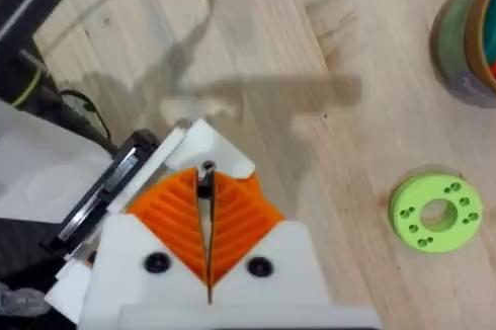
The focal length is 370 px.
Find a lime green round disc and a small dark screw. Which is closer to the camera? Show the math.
Lime green round disc: at (439, 236), depth ≈ 40.0 cm
Small dark screw: at (156, 262), depth ≈ 14.2 cm
Depths: 14.2 < 40.0
Closer to the camera: small dark screw
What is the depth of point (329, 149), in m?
0.414
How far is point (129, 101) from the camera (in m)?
0.429
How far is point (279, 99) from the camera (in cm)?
40.9
